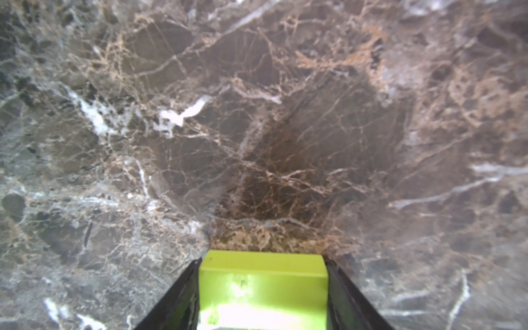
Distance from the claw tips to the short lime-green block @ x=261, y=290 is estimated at 14mm.
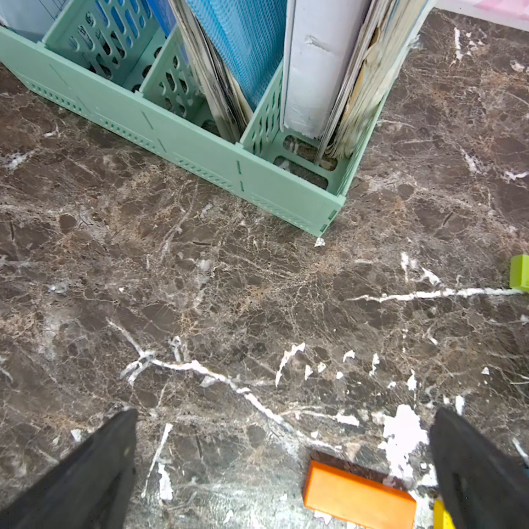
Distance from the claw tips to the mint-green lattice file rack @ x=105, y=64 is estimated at 327mm.
